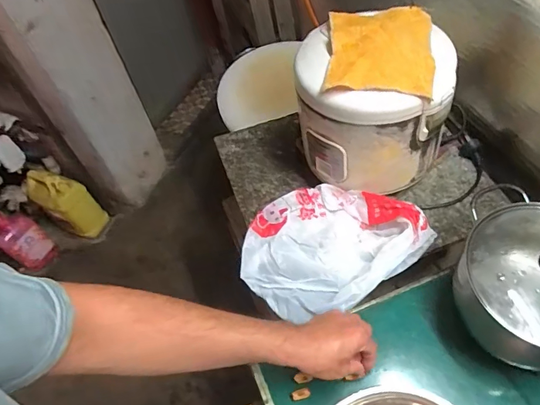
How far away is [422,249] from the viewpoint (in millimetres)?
690

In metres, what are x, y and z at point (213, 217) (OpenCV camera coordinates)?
(-0.241, 0.074, 1.952)

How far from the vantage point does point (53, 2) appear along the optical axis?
1395 mm

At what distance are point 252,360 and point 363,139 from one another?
0.382 meters

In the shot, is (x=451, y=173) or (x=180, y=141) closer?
(x=451, y=173)

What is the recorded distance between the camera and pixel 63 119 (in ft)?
5.225

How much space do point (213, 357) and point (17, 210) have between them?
1.701m

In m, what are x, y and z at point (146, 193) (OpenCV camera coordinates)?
(-0.528, -0.028, 1.967)

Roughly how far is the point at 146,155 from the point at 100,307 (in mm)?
1580

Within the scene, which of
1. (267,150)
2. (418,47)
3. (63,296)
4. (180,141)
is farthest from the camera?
(180,141)

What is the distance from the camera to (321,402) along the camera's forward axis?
55.9 centimetres

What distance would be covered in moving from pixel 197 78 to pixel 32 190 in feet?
3.522

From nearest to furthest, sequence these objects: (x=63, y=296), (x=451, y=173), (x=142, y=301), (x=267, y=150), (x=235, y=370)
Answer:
(x=63, y=296) < (x=142, y=301) < (x=451, y=173) < (x=267, y=150) < (x=235, y=370)

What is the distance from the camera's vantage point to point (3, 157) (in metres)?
1.709

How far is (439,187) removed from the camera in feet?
2.607

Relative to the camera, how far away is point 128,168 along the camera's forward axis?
182.2 cm

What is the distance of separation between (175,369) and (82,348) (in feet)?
0.320

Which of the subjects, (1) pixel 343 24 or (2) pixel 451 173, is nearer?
(1) pixel 343 24

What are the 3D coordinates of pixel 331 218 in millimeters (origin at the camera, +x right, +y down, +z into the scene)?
(114, 31, 762)

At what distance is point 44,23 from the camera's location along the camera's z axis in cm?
140.2

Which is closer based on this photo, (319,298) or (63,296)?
(63,296)

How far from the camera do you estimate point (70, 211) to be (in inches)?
68.78

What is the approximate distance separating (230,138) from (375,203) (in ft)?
1.272
